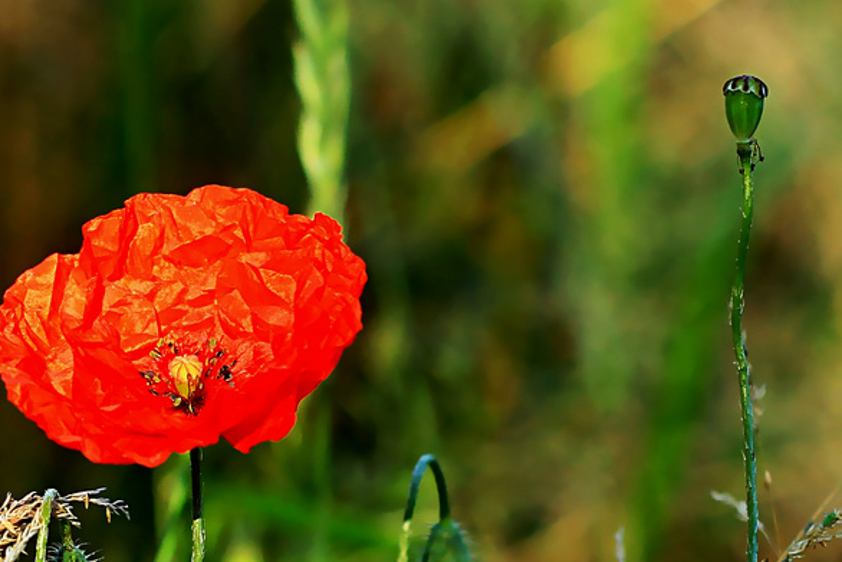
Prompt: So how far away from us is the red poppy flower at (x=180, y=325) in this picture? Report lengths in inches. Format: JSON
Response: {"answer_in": 15.7}

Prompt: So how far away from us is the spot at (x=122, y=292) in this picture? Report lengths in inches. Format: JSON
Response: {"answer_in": 15.6}

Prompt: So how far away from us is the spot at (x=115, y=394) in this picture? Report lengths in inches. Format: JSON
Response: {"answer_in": 15.2}

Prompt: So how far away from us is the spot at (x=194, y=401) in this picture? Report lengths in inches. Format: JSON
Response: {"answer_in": 15.3}

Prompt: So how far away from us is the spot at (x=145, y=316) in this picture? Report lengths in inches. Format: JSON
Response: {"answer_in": 15.6}

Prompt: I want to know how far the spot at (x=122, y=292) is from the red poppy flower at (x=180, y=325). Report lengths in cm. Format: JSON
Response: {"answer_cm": 1.2}

